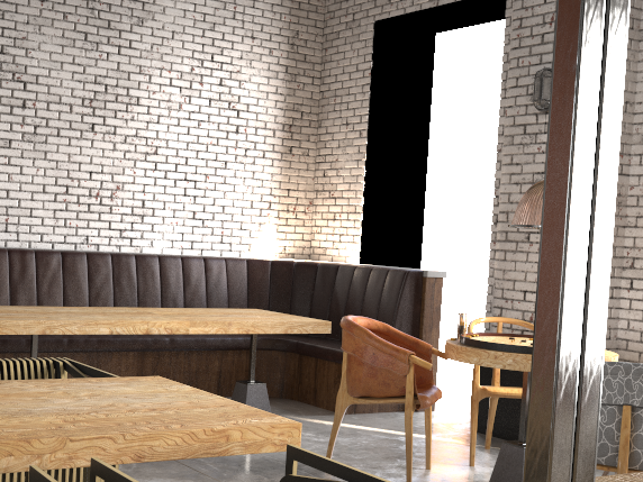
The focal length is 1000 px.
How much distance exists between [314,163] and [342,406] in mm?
4311

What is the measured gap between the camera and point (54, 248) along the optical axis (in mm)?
8133

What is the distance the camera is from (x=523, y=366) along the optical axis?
5.30 meters

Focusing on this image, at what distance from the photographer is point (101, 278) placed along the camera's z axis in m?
7.97

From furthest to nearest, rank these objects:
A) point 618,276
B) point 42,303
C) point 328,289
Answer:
point 328,289 → point 42,303 → point 618,276

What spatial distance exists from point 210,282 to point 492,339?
340 centimetres

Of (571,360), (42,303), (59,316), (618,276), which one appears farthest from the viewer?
(42,303)

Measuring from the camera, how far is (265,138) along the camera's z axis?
947cm

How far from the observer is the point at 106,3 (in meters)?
8.46

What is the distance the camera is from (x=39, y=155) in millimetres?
8148

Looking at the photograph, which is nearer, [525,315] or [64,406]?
[64,406]

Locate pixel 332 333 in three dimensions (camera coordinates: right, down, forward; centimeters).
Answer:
(9, 79, 857)

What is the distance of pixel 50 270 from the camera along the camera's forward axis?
772cm

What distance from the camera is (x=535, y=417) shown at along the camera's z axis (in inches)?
46.7

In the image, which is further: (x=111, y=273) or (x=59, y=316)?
(x=111, y=273)

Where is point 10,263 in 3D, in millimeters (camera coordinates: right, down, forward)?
(-2407, 171, 7545)

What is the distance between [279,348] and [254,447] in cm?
527

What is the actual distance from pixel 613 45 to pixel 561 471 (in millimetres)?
497

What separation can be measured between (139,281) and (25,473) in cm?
437

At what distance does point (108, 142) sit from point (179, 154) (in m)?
0.69

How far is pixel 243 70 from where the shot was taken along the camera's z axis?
9299mm

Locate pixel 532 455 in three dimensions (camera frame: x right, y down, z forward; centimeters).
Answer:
(25, 25, 119)

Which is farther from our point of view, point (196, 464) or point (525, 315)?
point (525, 315)
